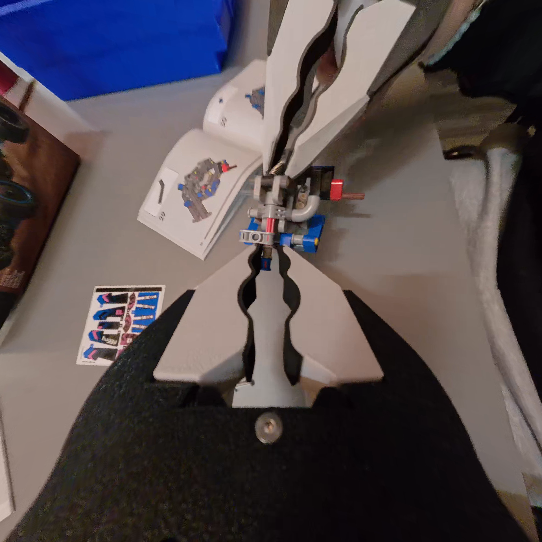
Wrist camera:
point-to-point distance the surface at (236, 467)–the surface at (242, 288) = 6.2 cm
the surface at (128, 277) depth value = 24.4 cm
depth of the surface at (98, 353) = 22.5 cm
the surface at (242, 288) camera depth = 9.8 cm
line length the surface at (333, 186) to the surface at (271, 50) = 8.4 cm
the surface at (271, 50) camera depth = 12.9 cm
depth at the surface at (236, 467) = 4.4 cm
